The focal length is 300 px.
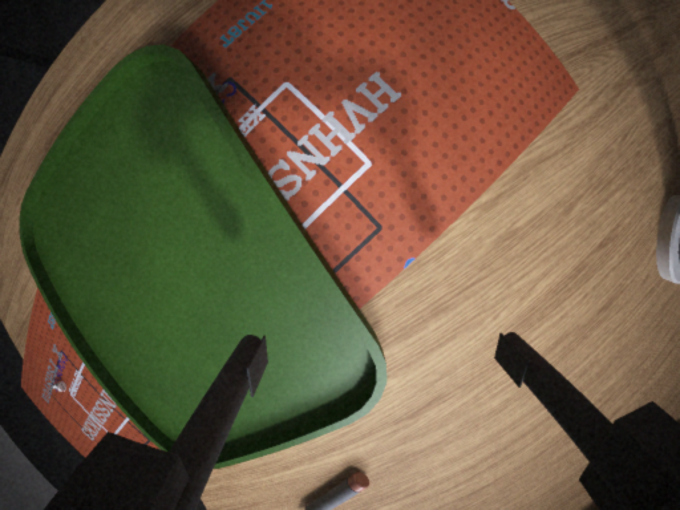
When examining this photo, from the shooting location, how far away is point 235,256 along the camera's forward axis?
0.542 ft

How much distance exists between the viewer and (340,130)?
15.3 centimetres

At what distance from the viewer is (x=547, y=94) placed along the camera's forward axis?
144 millimetres

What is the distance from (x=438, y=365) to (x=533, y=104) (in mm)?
188

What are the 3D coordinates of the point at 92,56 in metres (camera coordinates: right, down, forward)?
(-0.192, -0.154, 0.133)

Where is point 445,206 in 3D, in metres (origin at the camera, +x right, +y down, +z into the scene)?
(0.061, -0.028, 0.162)

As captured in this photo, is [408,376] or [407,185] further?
[408,376]

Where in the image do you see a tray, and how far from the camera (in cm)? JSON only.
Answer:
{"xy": [190, 266], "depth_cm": 16.7}

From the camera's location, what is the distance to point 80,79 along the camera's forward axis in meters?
0.137

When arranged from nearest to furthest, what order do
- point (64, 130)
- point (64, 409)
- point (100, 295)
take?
point (64, 130)
point (100, 295)
point (64, 409)

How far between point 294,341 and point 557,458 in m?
0.347

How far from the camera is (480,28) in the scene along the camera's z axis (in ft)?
0.444

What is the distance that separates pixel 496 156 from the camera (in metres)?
0.155

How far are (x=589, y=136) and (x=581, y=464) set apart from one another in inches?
16.18

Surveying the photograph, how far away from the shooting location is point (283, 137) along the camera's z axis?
153mm

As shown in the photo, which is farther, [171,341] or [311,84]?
[171,341]

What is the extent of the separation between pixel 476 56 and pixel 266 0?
0.444 ft

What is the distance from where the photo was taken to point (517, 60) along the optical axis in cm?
13.9

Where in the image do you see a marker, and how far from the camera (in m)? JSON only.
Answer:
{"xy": [340, 493], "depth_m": 0.201}
